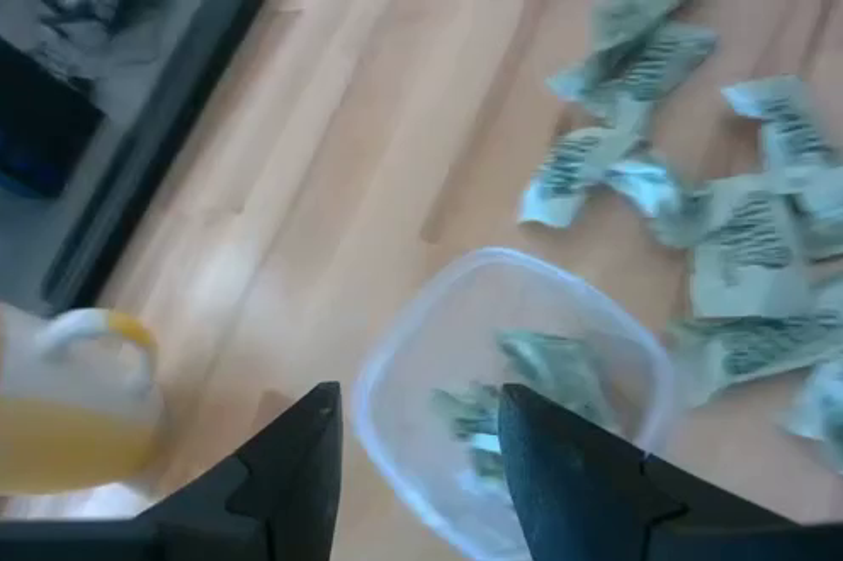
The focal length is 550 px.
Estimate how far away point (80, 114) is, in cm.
237.9
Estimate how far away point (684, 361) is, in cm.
18.6
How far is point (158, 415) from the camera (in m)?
0.305
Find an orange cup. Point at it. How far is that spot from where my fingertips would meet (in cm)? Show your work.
Where the fingertips would meet: pixel (423, 407), depth ≈ 11.0 cm
Orange cup: pixel (11, 400), depth ≈ 22.4 cm
Ahead = object depth - fingertip depth = 22.4 - 11.0 = 11.4 cm
Right of the fingertips ≈ -15.9 cm
Down from the fingertips ≈ 1.8 cm
Total distance = √(ahead² + right² + down²) = √(11.4² + (-15.9)² + 1.8²) = 19.6 cm
